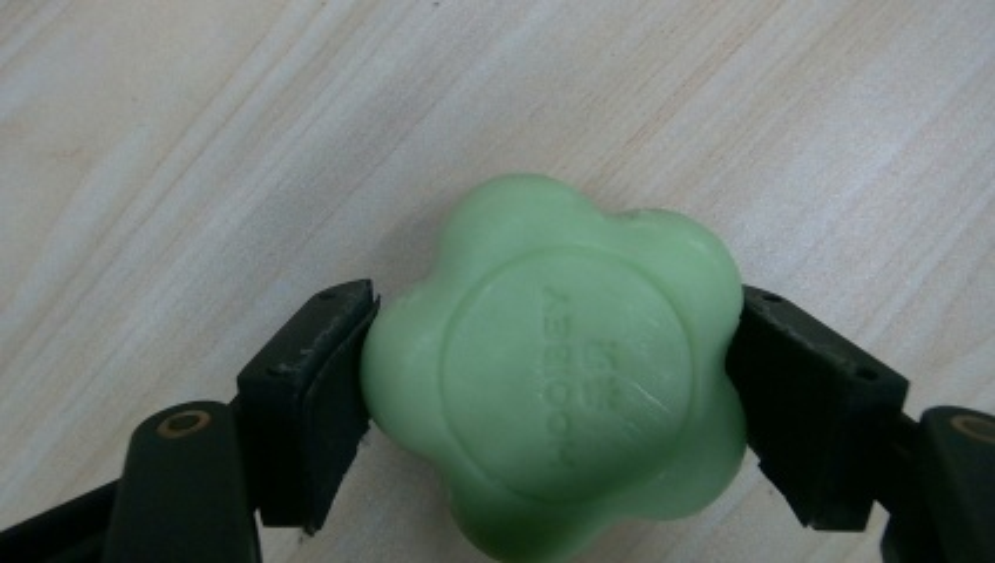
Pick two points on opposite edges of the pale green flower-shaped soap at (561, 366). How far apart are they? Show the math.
True size ≈ 5.4 cm
Endpoints: (362, 373), (723, 362)
Apparent size = √((723 - 362)² + (373 - 362)²) = 361 px
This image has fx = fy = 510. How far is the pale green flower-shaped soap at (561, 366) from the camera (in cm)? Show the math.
Depth = focal length × true size / apparent size = 510 × 5.4 / 361 = 7.6 cm
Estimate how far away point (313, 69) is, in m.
0.112
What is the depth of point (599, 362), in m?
0.071
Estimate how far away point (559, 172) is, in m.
0.112
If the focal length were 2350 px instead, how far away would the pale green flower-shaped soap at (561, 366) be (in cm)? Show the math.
Depth = focal length × true size / apparent size = 2350 × 5.4 / 361 = 35.2 cm
